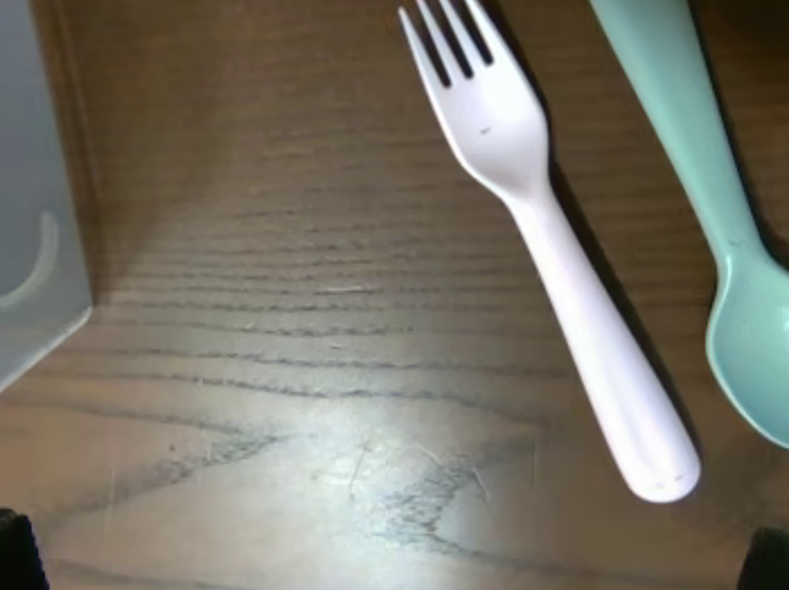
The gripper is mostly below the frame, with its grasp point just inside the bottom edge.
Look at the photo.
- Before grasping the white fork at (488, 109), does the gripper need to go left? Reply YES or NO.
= NO
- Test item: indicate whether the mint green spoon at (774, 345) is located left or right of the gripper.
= right
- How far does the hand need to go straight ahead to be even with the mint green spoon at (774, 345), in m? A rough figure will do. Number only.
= 0.11
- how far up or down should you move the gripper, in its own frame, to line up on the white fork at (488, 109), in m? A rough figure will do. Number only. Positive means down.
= -0.04
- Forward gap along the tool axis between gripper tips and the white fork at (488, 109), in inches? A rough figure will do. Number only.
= 5
